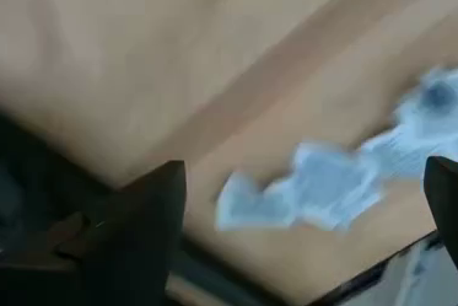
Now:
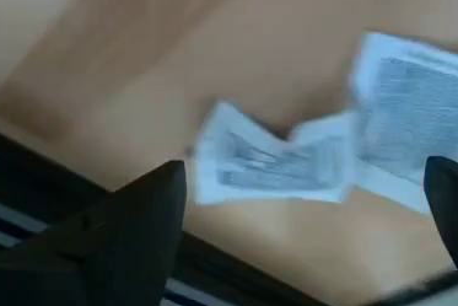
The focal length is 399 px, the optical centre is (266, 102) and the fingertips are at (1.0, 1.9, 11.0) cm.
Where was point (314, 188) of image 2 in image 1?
[277, 218]
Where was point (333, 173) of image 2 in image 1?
[286, 211]
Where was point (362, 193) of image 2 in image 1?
[302, 222]
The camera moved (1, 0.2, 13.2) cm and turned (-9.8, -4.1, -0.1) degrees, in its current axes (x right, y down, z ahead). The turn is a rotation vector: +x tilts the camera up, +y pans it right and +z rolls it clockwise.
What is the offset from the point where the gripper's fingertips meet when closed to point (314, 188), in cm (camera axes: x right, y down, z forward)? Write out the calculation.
In image 1: (277, 218)
Lens distortion: small
With the camera's turn undone = (277, 218) rotated by (9.8, 4.1, 0.1) degrees = (305, 147)
Parallax in y = 147 - 188 = -41 px
Pixels from centre = 147 - 102 = 45 px
Depth = (focal length × move down - pixels from centre × move ahead) / parallax = (399 × 0.2 - 45 × 13.2) / (-41) = (79.8 - 594) / (-41) = -514.2 / (-41) = 12.5 cm
Right of the camera = (x - centre x) × depth / focal length = (314 - 266) × 12.5 / 399 = 1.5 cm
Down from the camera = (y - centre y) × depth / focal length = (188 - 102) × 12.5 / 399 = 2.7 cm
From the fingertips = (right, down, depth) - fingertips = (1.5, 2.7, 12.5) - (1.0, 1.9, 11.0) = (0.5, 0.8, 1.5) cm
Would closing now pinch that exact spot? maybe
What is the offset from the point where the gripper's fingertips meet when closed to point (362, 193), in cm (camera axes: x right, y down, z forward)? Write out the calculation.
In image 1: (302, 222)
Lens distortion: small
With the camera's turn undone = (302, 222) rotated by (9.8, 4.1, 0.1) degrees = (329, 151)
Parallax in y = 151 - 193 = -42 px
Pixels from centre = 151 - 102 = 49 px
Depth = (focal length × move down - pixels from centre × move ahead) / parallax = (399 × 0.2 - 49 × 13.2) / (-42) = (79.8 - 646.8) / (-42) = -567 / (-42) = 13.5 cm
Right of the camera = (x - centre x) × depth / focal length = (362 - 266) × 13.5 / 399 = 3.2 cm
Down from the camera = (y - centre y) × depth / focal length = (193 - 102) × 13.5 / 399 = 3.1 cm
From the fingertips = (right, down, depth) - fingertips = (3.2, 3.1, 13.5) - (1.0, 1.9, 11.0) = (2.2, 1.2, 2.5) cm
Would closing now pinch that exact spot? no
